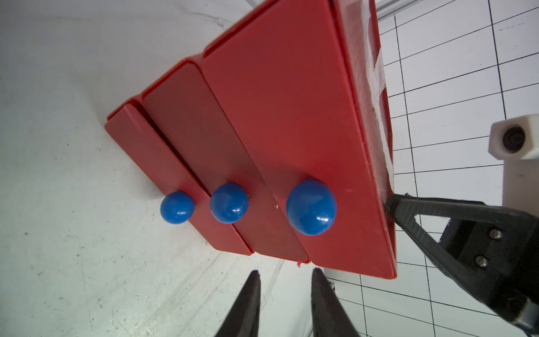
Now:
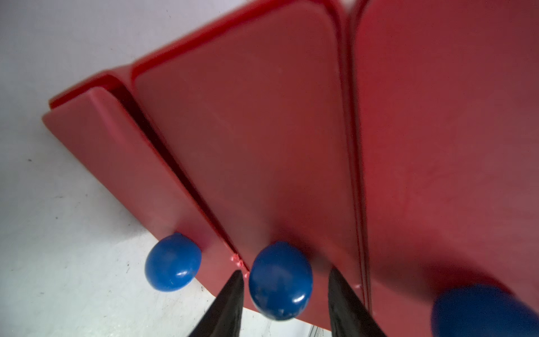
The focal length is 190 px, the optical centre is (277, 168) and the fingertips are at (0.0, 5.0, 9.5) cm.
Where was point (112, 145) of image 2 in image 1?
[137, 134]
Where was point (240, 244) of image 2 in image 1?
[212, 190]
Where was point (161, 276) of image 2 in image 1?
[169, 214]
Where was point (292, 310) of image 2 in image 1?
[233, 215]
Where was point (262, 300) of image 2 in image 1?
[215, 211]
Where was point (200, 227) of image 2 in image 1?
[191, 185]
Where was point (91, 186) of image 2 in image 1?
[129, 164]
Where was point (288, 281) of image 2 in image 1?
[230, 200]
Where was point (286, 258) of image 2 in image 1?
[228, 188]
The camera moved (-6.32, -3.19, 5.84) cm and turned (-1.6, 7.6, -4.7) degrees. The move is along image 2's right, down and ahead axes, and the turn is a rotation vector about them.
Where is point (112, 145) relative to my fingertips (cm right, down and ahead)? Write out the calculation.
Same point in image 1: (137, 134)
Lens distortion: small
With the camera's turn undone = (137, 134) rotated by (1.6, -7.6, 4.7) degrees = (97, 110)
Disparity in y = 110 − 145 = -35 px
Pixels from centre = 110 − 168 = -58 px
Depth = (focal length × move down − pixels from centre × move ahead) / disparity = (190 × (-3.19) − (-58) × 5.84) / (-35) = (-606.1 − (-338.72)) / (-35) = -267.38 / (-35) = 7.6 cm
Right of the camera = (x − centre x) × depth / focal length = (112 − 277) × 7.6 / 190 = -6.6 cm
Down from the camera = (y − centre y) × depth / focal length = (145 − 168) × 7.6 / 190 = -0.9 cm
From the fingertips = (right, down, depth) − fingertips = (-6.6, -0.9, 7.6) − (0.0, 5.0, 9.5) = (-6.6, -5.9, -1.9) cm
Between the fingers? no
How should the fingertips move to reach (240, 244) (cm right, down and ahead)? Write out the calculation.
Same point in image 1: (212, 190)
Lens distortion: small
With the camera's turn undone = (212, 190) rotated by (1.6, -7.6, 4.7) degrees = (181, 179)
Disparity in y = 179 − 244 = -65 px
Pixels from centre = 179 − 168 = 11 px
Depth = (focal length × move down − pixels from centre × move ahead) / disparity = (190 × (-3.19) − 11 × 5.84) / (-65) = (-606.1 − 64.24) / (-65) = -670.34 / (-65) = 10.3 cm
Right of the camera ≈ -2.0 cm
Down from the camera ≈ 3.9 cm
From the fingertips = (right, down, depth) − fingertips = (-2.0, 3.9, 10.3) − (0.0, 5.0, 9.5) = (-2.0, -1.1, 0.8) cm
Between the fingers? maybe
